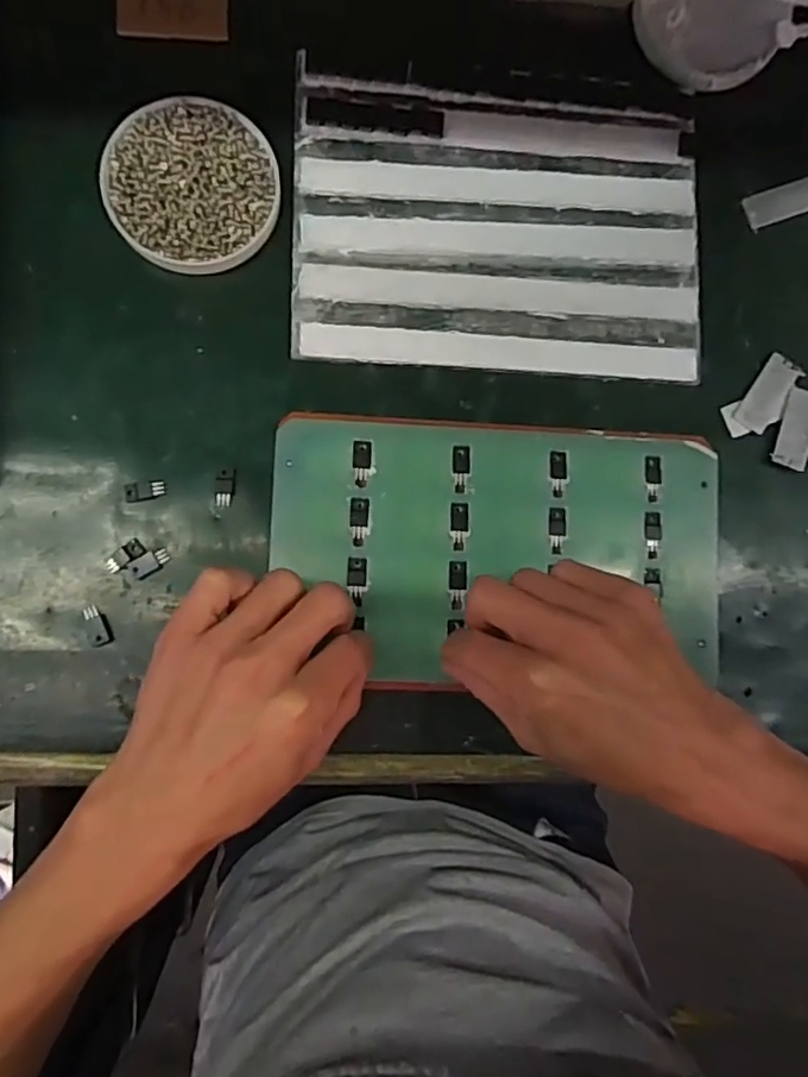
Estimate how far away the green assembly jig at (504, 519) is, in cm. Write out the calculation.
Edges: (268, 549), (719, 573)
Actual size ≈ 24.9 cm
Apparent size = sqrt((719 - 268)^2 + (573 - 549)^2) = 452 px
Focal length ≈ 670 px
Depth = focal length * actual size / apparent size = 670 * 24.9 / 452 = 36.9 cm
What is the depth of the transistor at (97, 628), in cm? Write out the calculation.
Edges: (88, 605), (104, 646)
Actual size ≈ 2.4 cm
Apparent size = sqrt((104 - 88)^2 + (646 - 605)^2) = 44 px
Depth = focal length * actual size / apparent size = 670 * 2.4 / 44 = 36.5 cm
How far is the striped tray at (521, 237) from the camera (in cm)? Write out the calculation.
Edges: (294, 217), (697, 219)
Actual size ≈ 24.5 cm
Apparent size = sqrt((697 - 294)^2 + (219 - 217)^2) = 403 px
Depth = focal length * actual size / apparent size = 670 * 24.5 / 403 = 40.7 cm
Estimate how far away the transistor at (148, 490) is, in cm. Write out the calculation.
Edges: (124, 493), (167, 489)
Actual size ≈ 2.5 cm
Apparent size = sqrt((167 - 124)^2 + (493 - 489)^2) = 43 px
Depth = focal length * actual size / apparent size = 670 * 2.5 / 43 = 39.0 cm
